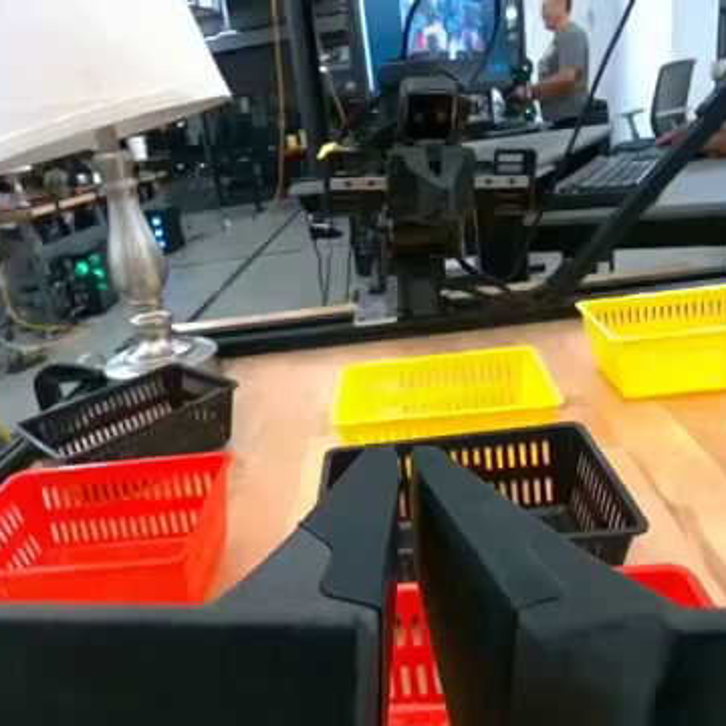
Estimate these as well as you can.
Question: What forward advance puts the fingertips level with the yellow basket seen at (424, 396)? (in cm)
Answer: About 39.1 cm.

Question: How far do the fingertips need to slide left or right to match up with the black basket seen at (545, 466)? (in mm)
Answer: 113 mm to the right.

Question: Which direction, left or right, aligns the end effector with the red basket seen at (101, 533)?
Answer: Left.

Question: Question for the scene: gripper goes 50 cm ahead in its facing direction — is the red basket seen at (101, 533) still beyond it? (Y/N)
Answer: N.

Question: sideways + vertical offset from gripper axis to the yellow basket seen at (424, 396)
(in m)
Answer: 0.058 m to the right; 0.145 m down.

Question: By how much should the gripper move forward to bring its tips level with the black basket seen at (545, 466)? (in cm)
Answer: About 25.2 cm.

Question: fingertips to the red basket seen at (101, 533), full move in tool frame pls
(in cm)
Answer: 16.8 cm to the left; 19.4 cm down; 27.1 cm forward.

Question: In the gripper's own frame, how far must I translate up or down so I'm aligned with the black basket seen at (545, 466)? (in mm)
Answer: 133 mm down.

